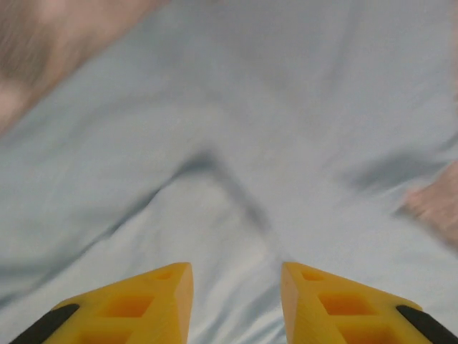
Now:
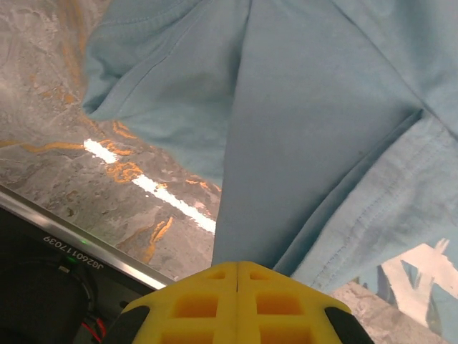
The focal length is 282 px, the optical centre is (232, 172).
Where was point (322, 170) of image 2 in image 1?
out of view
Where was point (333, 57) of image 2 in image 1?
out of view
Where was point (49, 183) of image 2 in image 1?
out of view
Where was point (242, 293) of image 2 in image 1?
on the gripper
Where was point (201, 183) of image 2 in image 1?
out of view
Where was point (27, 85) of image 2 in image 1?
out of view
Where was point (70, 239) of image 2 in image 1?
out of view
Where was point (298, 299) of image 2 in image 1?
on the gripper
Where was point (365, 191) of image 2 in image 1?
out of view
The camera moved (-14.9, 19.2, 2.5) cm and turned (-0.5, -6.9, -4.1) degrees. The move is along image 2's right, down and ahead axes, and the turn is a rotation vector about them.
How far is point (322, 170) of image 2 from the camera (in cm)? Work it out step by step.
Same point in image 1: out of view, so can't triangulate
Depth ≈ 16.0 cm
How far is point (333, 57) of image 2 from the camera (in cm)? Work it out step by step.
Same point in image 1: out of view, so can't triangulate
Depth ≈ 16.5 cm
